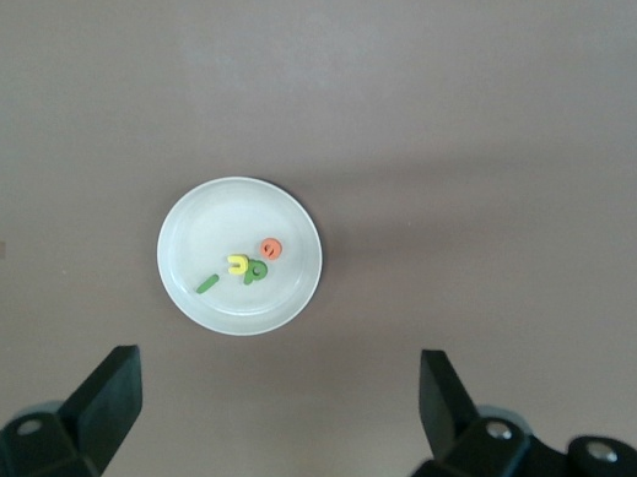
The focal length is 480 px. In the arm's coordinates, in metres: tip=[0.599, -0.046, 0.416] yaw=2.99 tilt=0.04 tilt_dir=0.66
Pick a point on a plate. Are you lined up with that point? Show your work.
Plate: at (241, 258)
Where the gripper would land: (313, 184)
Gap right in the image ≈ -0.089 m
Gap up in the image ≈ -0.086 m
Image right, in the arm's axes = (cos(yaw), sin(yaw)) = (cos(2.99), sin(2.99)) = (-0.989, 0.151)
Image up, in the arm's axes = (-sin(yaw), cos(yaw)) = (-0.151, -0.989)
Move = gap right · image right + gap up · image up = -0.089 · (-0.989, 0.151) + (-0.086) · (-0.151, -0.989) = (0.101, 0.072) m
Target = tip + move = (0.599, -0.046) + (0.101, 0.072) = (0.700, 0.026) m
Length of the move = √(0.101² + 0.072²) = 0.124 m
Lined up (within 0.02 m)? 0.124 ≥ 0.02, so no
